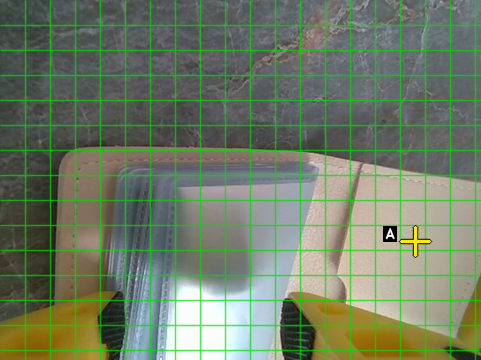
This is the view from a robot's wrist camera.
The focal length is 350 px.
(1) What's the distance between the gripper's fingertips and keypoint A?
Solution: 3.4 in
